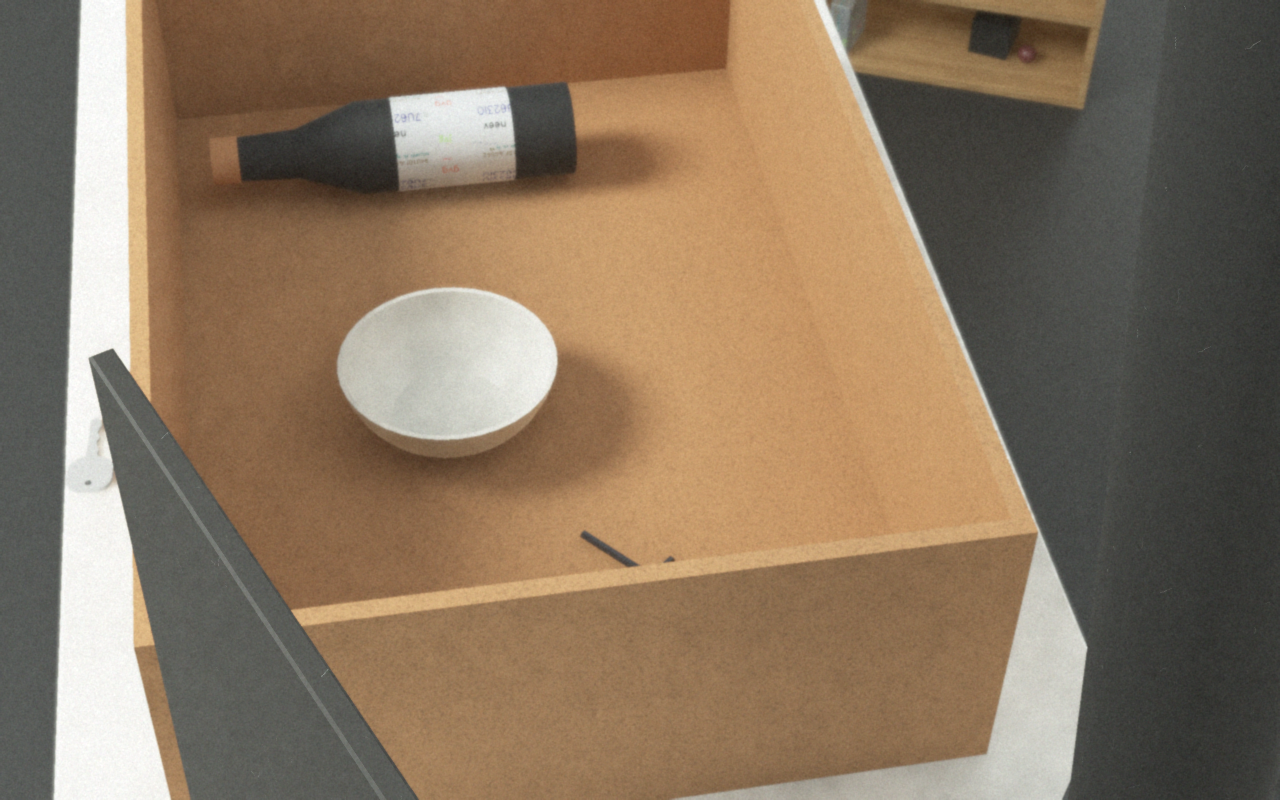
(1) 0.2 feet: is the bowl wider than that? Reply YES or NO.
Solution: YES
(2) Would a ruler show the bottle as wider than 0.1 feet? Reply YES or NO.
Solution: YES
(3) What is the real-world size of the bottle at its longest in feet? Leave out the unit.
Solution: 0.8
(4) What distance separates the key at [90, 466] from the bottle at [415, 142] in feet? Leave out the unit.
Solution: 1.0
